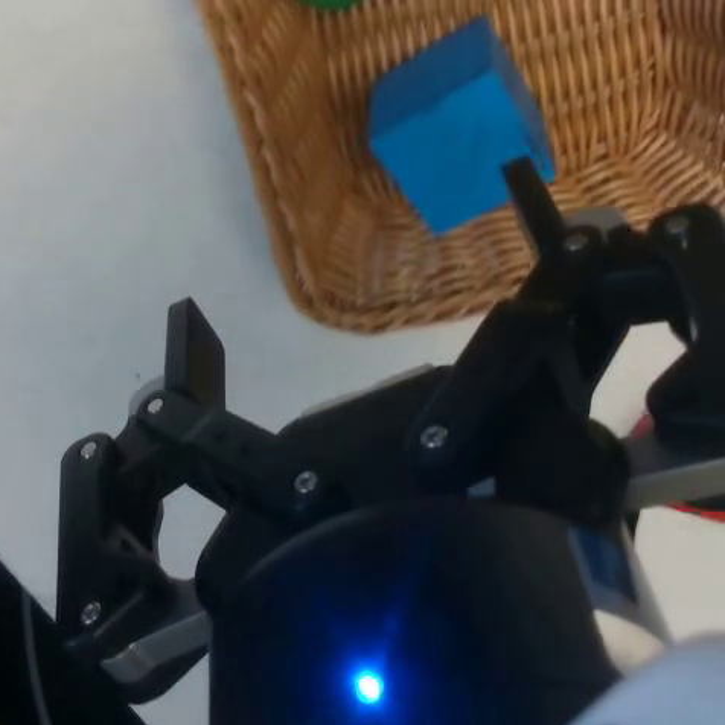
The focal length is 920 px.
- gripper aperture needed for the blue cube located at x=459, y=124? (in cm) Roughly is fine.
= 6
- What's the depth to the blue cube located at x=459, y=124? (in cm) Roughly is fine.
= 33
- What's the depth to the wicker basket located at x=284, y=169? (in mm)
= 354
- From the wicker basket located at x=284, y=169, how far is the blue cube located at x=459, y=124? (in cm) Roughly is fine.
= 7
